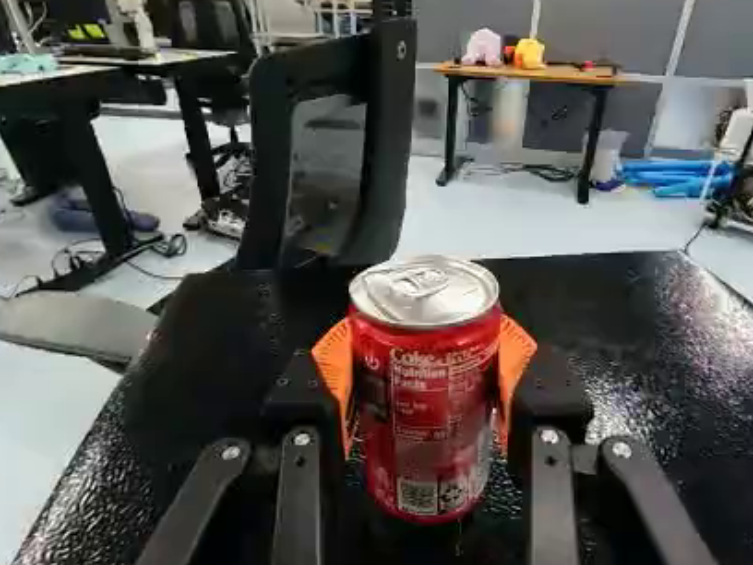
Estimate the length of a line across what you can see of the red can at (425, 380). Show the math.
True span ~ 11.0 cm
Opposite edges: (425, 257), (425, 521)
Span in the image = 521 - 257 = 264 px
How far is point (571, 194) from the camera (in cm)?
281.9
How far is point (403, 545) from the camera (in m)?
0.193
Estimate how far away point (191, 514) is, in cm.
10.6
